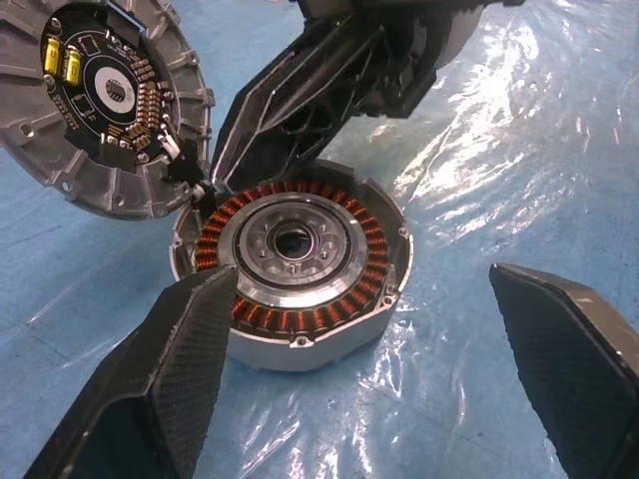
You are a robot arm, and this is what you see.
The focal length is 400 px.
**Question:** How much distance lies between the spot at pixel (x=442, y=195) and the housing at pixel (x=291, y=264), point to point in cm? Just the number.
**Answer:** 11.2

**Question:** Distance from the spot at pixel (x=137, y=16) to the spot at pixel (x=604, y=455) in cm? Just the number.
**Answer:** 18.2

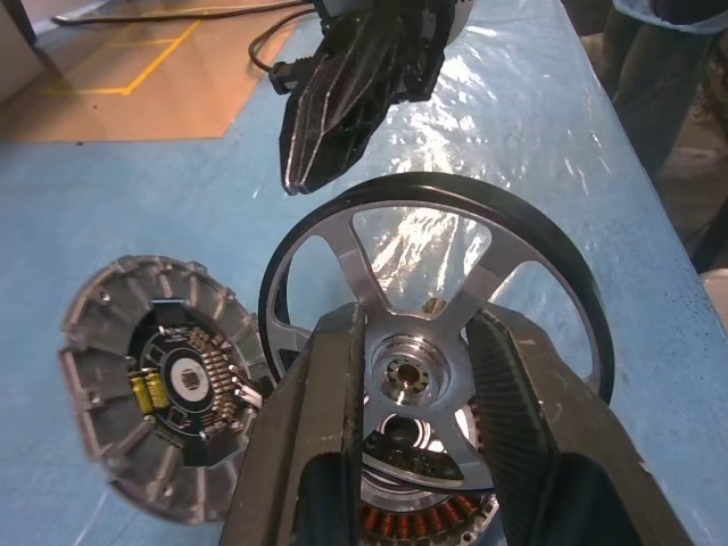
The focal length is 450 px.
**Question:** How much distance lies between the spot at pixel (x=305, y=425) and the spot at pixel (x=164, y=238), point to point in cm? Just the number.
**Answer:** 30.1

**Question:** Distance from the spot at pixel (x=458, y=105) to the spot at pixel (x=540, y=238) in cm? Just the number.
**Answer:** 35.3

